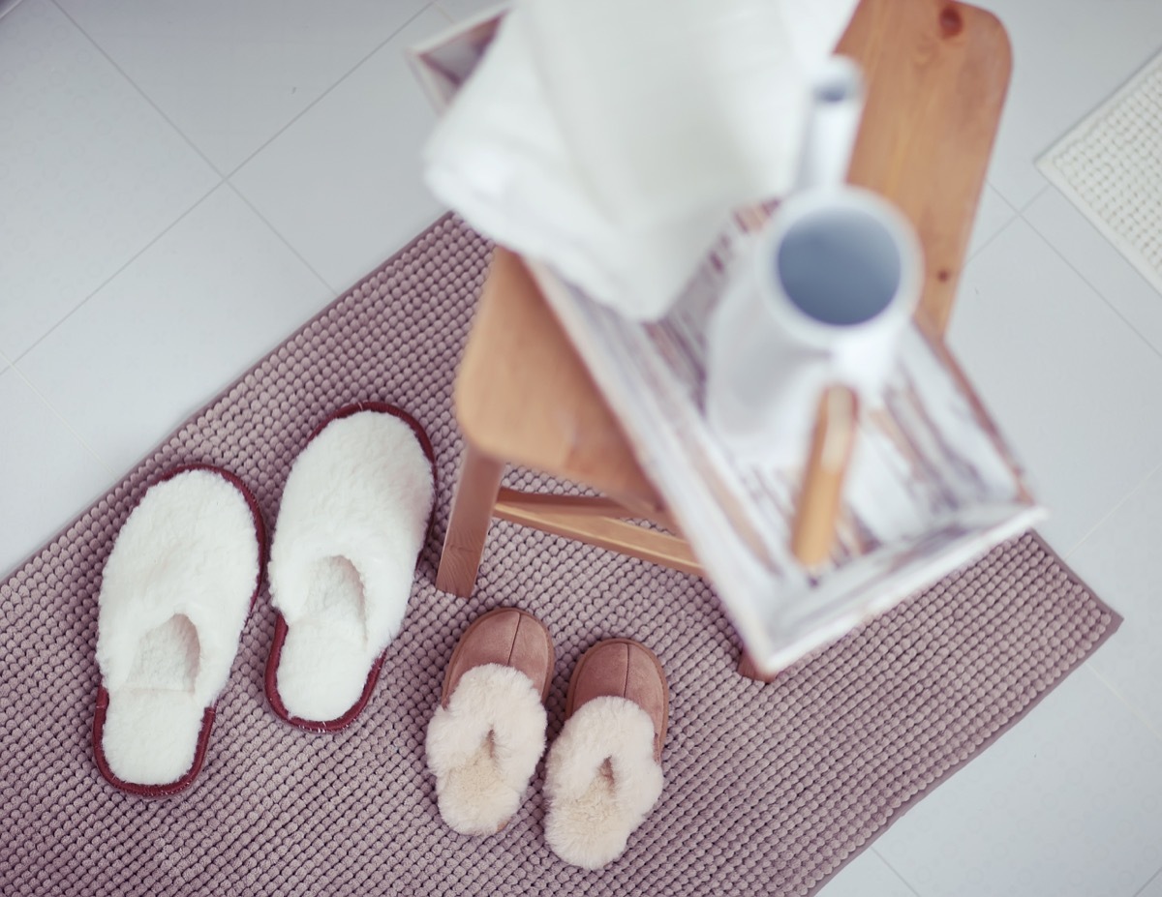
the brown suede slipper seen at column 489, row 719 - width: 8.5 cm
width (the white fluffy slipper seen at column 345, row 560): 11.0 cm
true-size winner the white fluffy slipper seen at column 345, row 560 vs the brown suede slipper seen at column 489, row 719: the white fluffy slipper
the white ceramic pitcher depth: 69.6 cm
